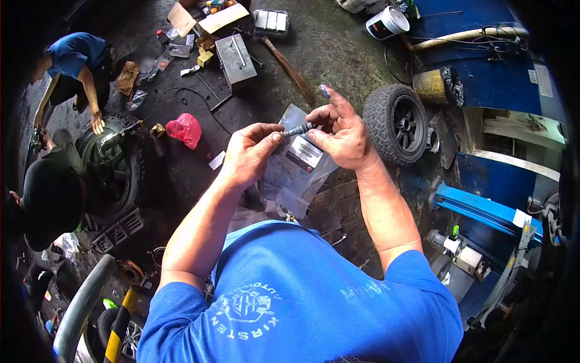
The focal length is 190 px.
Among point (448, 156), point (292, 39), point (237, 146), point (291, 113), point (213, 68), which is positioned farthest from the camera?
point (448, 156)

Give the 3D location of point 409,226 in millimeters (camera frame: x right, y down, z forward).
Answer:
(233, 71, 305)

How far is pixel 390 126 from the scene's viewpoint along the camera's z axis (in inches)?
49.44

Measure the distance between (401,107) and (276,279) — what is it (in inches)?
67.26

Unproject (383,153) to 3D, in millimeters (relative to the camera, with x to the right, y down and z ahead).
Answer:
(775, -302, 1394)

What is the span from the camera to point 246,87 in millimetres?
1095

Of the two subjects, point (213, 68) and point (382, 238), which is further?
point (213, 68)

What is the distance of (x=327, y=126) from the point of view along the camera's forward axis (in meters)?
0.313

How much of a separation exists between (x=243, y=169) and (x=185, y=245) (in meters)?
0.160

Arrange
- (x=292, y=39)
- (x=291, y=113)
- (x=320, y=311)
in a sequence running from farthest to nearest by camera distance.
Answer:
(x=292, y=39)
(x=291, y=113)
(x=320, y=311)

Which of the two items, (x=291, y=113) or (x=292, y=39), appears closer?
(x=291, y=113)

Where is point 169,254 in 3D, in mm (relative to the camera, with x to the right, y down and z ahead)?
(-212, 113, 262)

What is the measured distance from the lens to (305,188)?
1.237ft

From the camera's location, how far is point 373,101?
1.308m

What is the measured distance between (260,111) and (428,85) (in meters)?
1.843

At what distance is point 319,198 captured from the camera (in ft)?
4.824

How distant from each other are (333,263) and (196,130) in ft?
3.498

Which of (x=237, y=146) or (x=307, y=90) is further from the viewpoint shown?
(x=307, y=90)

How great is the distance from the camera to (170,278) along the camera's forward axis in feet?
0.737

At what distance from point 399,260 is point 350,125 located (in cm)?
25.1

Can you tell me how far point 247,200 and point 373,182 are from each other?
3.389ft

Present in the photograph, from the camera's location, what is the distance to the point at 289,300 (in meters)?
0.201

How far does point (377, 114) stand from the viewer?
1251mm
